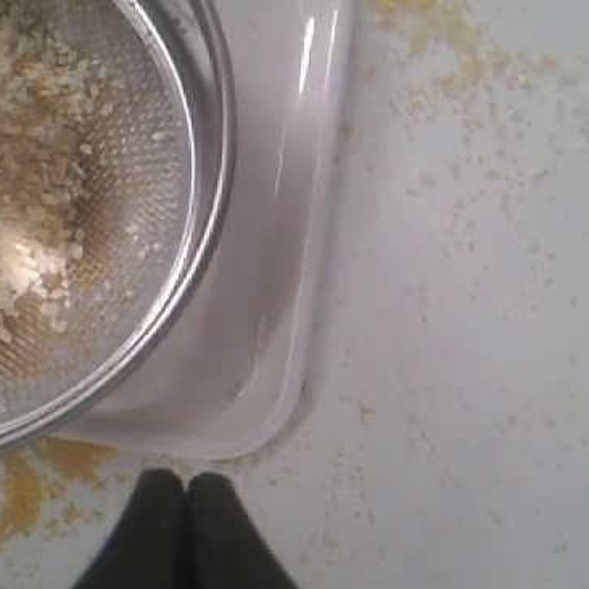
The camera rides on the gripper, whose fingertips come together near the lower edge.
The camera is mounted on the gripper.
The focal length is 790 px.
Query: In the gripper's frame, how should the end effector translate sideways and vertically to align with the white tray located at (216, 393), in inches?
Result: right by 0.4 inches and down by 1.7 inches
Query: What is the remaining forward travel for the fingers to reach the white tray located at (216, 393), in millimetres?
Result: 166 millimetres
